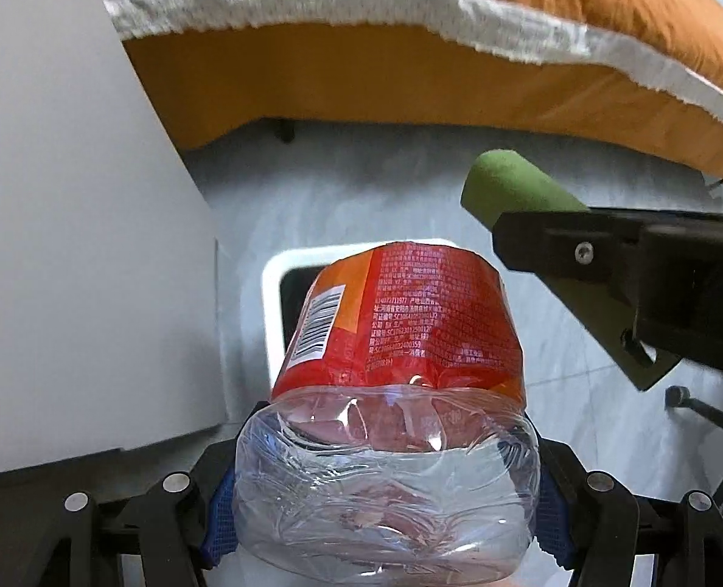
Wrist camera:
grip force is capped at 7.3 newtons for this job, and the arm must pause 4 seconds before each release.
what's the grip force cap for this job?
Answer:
the grip force is capped at 7.3 newtons.
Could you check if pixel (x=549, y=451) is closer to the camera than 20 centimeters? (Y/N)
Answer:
Y
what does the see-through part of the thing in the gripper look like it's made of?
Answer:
it looks like thin, crinkled clear plastic.
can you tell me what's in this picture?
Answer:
a gripper holds a crumpled clear plastic container with a red and orange label over a white-rimmed, dark object on a grey floor, with orange fabric hanging behind.
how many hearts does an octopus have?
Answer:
an octopus has three hearts.
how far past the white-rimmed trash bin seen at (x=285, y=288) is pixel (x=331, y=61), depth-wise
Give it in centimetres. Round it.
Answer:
9
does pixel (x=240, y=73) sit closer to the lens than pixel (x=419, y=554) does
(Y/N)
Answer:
N
